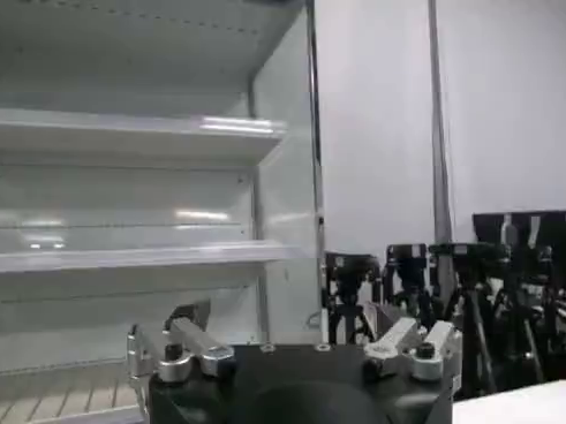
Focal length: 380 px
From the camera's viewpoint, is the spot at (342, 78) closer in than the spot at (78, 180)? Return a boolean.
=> False
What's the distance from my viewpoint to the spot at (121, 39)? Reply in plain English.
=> Around 119 centimeters.
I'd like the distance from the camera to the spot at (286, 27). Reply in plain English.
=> Maybe 113 centimeters.
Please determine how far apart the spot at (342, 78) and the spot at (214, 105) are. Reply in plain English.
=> Roughly 72 centimeters in a straight line.
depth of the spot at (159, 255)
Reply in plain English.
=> Estimated at 92 centimeters.
